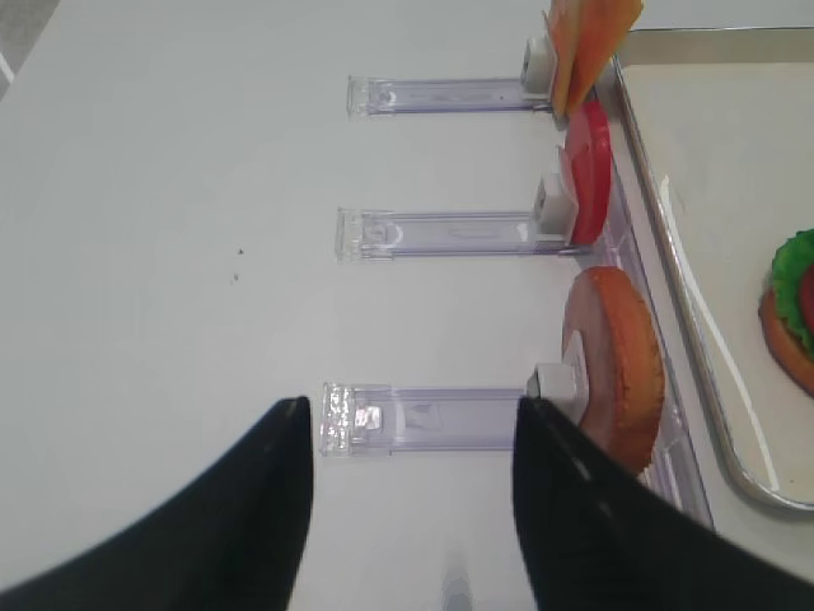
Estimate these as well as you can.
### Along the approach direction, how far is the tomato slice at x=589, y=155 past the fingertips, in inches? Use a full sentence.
The forward distance from the fingertips along the gripper's pointing direction to the tomato slice at x=589, y=155 is 9.5 inches.

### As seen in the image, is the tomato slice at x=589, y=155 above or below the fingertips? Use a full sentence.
In the image, the tomato slice at x=589, y=155 is above the fingertips.

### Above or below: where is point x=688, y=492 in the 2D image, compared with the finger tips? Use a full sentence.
Point x=688, y=492 appears below the finger tips in the 2D image.

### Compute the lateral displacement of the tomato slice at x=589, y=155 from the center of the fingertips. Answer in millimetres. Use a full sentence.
With respect to the gripper tips, the lateral displacement of the tomato slice at x=589, y=155 is 101 millimetres right.

